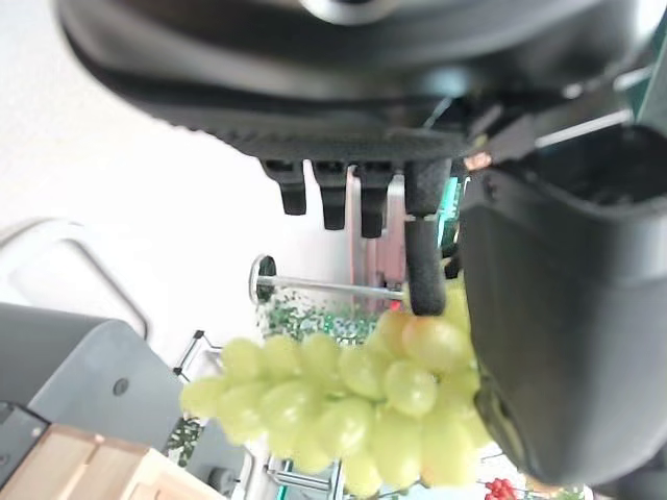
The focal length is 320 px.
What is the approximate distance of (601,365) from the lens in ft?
0.216

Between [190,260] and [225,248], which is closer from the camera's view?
[190,260]

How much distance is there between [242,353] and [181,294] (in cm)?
109.8

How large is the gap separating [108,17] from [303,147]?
36 millimetres

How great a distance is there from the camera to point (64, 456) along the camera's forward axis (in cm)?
32.8

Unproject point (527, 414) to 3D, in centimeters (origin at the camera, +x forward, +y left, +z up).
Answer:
(8.3, -4.7, -4.0)

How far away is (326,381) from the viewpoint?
0.127 m

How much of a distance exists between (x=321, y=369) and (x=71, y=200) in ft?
2.886

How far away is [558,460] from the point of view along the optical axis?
83 mm

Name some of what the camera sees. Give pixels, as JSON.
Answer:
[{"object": "grapes", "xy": [344, 401]}]

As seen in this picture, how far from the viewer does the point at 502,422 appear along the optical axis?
0.094 meters

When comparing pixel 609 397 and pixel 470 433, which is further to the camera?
pixel 470 433

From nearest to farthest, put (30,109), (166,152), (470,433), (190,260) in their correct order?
1. (470,433)
2. (30,109)
3. (166,152)
4. (190,260)

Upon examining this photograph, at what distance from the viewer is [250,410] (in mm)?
125

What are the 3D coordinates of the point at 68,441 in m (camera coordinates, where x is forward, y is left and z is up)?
(0.339, 0.305, -0.195)

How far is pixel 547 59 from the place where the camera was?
4.5 centimetres

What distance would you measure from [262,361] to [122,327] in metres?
0.415

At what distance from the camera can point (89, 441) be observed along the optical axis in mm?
339
